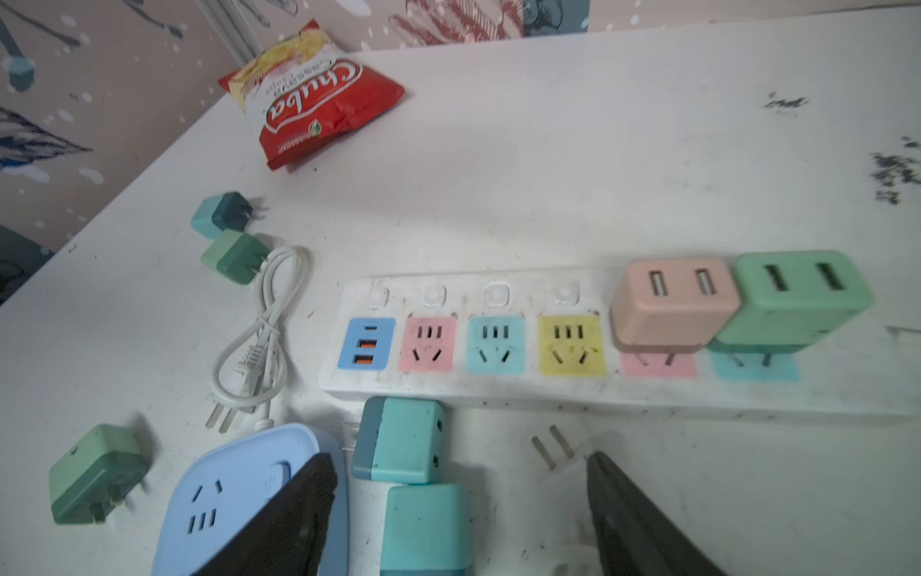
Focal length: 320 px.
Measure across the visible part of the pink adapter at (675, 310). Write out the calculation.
Actual size ≈ 4.5 cm
Edges: (674, 258), (676, 350)
Size in pixels = √((676 - 674)² + (350 - 258)²) = 92 px
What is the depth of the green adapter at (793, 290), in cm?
13.6
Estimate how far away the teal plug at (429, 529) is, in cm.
15.6
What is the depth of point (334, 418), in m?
0.223
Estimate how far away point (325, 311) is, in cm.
27.3
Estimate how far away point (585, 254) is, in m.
0.244
